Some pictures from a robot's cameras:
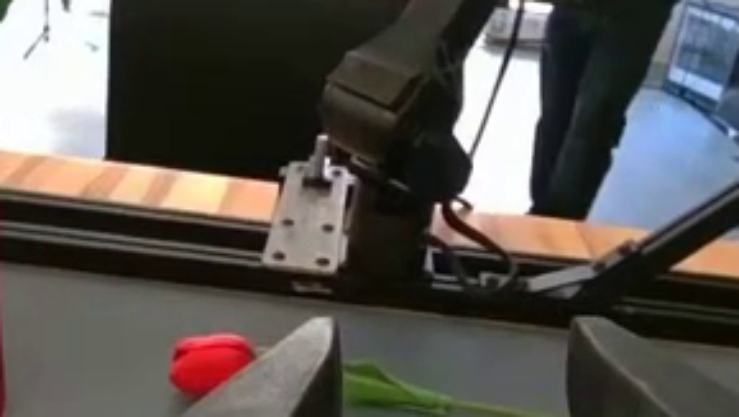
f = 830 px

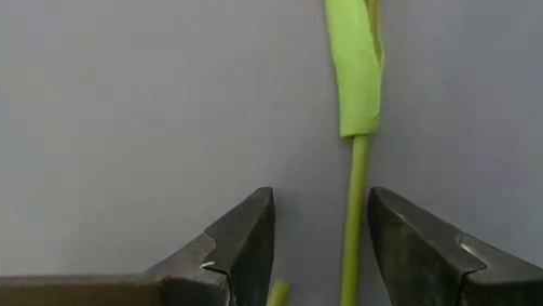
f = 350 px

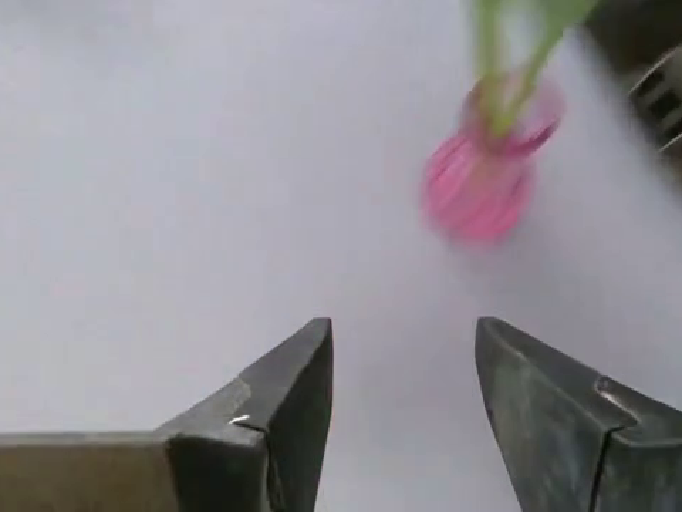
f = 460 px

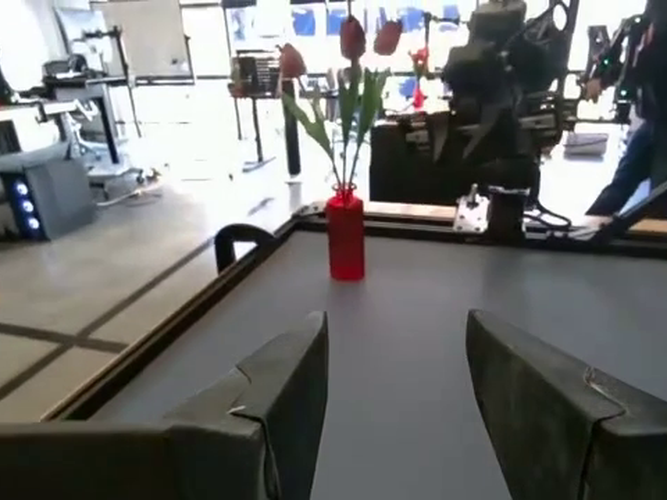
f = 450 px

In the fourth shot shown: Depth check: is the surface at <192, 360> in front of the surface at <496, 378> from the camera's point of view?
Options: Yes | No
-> No
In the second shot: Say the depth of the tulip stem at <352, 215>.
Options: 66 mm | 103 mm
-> 103 mm
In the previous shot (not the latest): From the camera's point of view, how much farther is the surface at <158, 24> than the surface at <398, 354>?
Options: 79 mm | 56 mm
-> 79 mm
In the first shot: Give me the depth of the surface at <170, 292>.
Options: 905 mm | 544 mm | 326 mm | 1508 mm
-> 544 mm
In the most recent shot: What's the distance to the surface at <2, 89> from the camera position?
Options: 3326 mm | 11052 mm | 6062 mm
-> 3326 mm
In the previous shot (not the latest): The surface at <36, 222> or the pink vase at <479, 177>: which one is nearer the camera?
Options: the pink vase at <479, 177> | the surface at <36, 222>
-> the pink vase at <479, 177>
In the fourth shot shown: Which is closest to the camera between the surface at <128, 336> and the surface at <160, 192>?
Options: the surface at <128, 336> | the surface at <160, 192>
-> the surface at <128, 336>
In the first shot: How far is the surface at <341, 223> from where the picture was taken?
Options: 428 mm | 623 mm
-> 623 mm
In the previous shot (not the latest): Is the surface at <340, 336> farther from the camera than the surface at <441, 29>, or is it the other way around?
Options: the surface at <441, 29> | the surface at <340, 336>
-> the surface at <441, 29>
